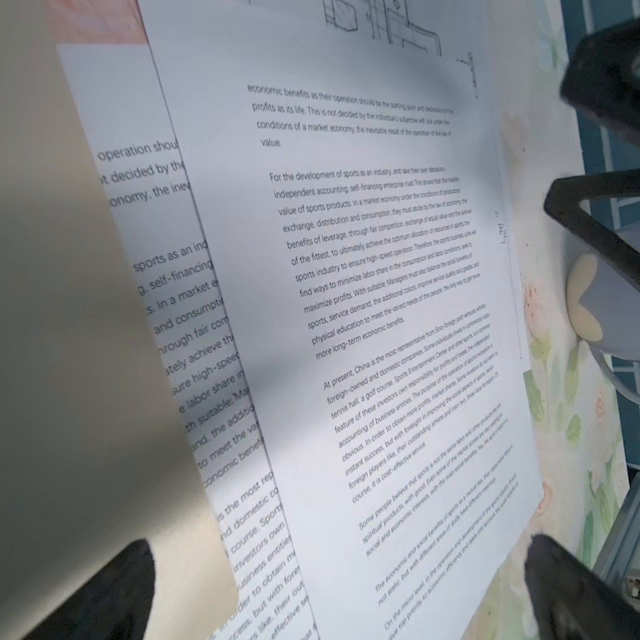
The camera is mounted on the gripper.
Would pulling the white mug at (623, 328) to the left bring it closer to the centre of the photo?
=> yes
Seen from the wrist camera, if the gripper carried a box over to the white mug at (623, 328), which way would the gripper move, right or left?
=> right
